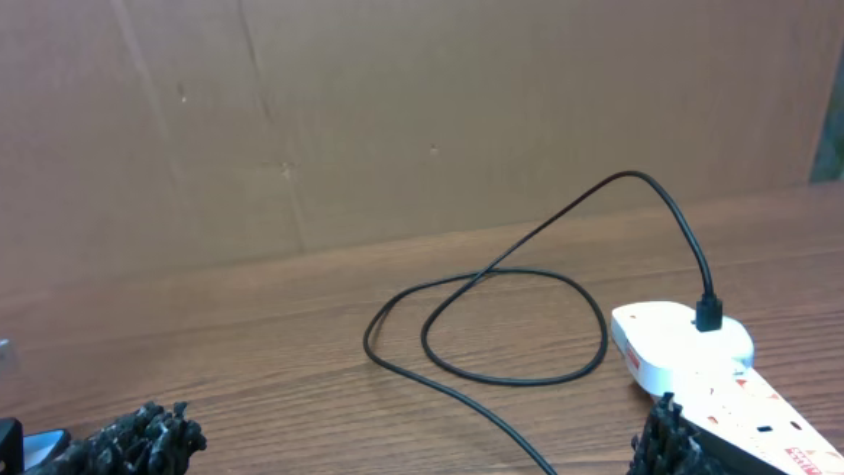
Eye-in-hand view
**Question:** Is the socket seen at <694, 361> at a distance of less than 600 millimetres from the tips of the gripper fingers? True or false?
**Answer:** True

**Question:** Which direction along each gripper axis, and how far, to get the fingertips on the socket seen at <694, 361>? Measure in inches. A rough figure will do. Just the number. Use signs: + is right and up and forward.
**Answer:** 7, -4, 6

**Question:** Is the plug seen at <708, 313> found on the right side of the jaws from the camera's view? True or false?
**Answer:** True

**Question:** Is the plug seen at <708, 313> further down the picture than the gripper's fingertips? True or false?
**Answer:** False

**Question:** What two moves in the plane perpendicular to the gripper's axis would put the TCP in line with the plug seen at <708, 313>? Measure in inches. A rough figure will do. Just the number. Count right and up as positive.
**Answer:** 7, -3

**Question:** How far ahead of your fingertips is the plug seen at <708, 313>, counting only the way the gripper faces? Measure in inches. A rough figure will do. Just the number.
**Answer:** 7

